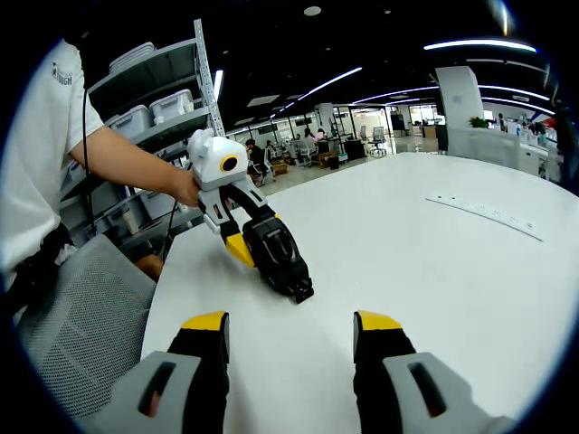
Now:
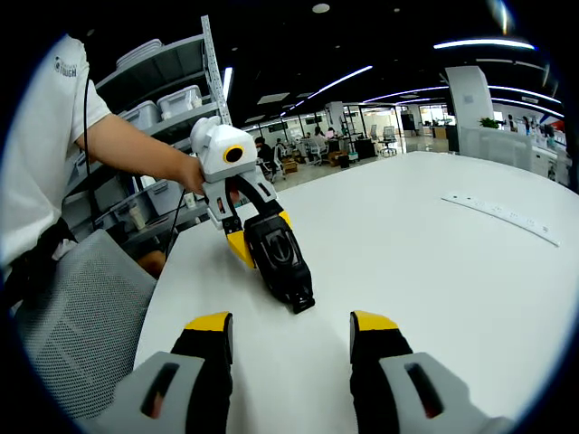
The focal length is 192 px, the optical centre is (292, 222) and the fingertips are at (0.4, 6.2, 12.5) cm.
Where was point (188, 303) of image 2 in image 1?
[188, 303]
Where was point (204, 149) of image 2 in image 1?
[200, 159]
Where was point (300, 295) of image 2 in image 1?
[300, 287]
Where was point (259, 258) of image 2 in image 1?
[258, 257]
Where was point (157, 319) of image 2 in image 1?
[159, 319]
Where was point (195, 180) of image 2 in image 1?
[189, 191]
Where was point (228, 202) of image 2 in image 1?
[224, 208]
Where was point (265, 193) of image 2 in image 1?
[257, 198]
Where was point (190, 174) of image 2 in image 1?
[184, 186]
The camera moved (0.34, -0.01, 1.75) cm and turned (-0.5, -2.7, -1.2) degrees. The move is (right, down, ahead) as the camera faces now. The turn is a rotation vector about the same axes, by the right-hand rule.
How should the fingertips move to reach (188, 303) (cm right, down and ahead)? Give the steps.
Match in image 1: (188, 303)
Lens distortion: large, but it mostly cancels out here
Corrected for the turn = (188, 303) rotated by (0.5, 2.7, 1.2) degrees = (198, 297)
Shift in x = 198 − 188 = 10 px
Pixels from centre = 198 − 292 = -94 px
Depth = (focal length × move right − pixels from centre × move ahead) ÷ shift = (192 × 0.34 − (-94) × 1.75) ÷ 10 = (65.28 − (-164.5)) ÷ 10 = 229.78 ÷ 10 = 23.0 cm
Right of the camera ≈ -15.1 cm
Down from the camera ≈ 11.7 cm
From the fingertips = (right, down, depth) − fingertips = (-15.1, 11.7, 23.0) − (0.4, 6.2, 12.5) = (-15.5, 5.5, 10.5) cm
Would closing now pinch that exact spot? no
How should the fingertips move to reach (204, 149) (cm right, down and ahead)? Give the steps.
Match in image 1: (200, 159)
Lens distortion: too large to triangulate
Depth by eye ≈ 21.5 cm
Right of the camera ≈ -11.3 cm
Down from the camera ≈ -9.4 cm
From the fingertips = (right, down, depth) − fingertips = (-11.3, -9.4, 21.5) − (0.4, 6.2, 12.5) = (-11.7, -15.6, 9.0) cm
Would closing now pinch that exact spot? no
